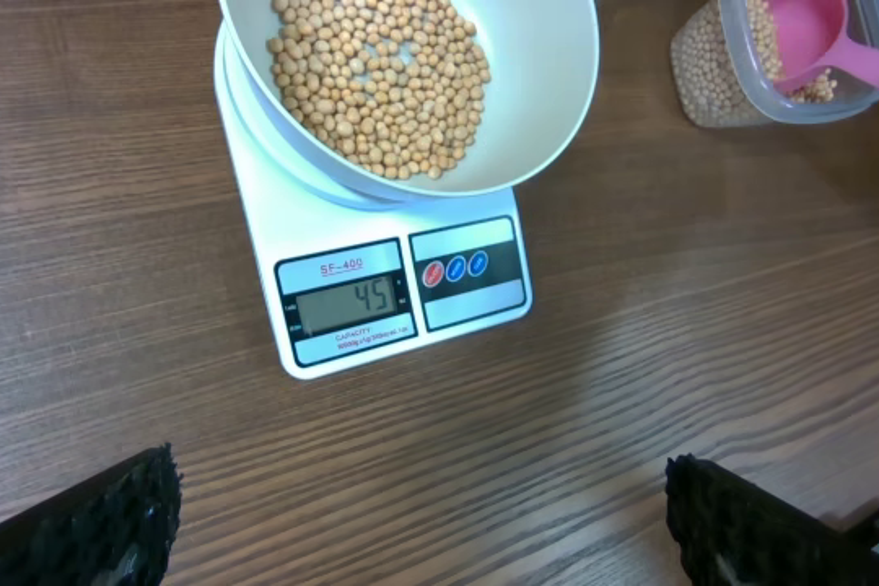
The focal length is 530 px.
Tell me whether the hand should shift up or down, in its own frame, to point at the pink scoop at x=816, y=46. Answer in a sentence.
It's up.
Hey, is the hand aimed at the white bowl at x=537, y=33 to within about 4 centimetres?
No
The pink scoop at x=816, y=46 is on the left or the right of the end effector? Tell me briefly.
Hmm, right.
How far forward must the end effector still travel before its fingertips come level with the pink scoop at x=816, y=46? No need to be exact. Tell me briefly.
About 32 centimetres.
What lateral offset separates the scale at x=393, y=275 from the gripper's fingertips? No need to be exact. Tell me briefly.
2 centimetres to the left or so.
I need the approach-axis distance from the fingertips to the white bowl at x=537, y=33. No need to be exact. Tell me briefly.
Estimated 23 centimetres.
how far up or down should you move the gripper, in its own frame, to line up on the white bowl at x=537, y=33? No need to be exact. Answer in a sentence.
It's 7 centimetres up in the gripper's frame.
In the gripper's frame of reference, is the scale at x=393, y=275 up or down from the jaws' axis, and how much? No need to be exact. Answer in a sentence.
You'd move 4 centimetres down.
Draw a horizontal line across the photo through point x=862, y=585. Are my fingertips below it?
No.
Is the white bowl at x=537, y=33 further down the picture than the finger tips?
No.
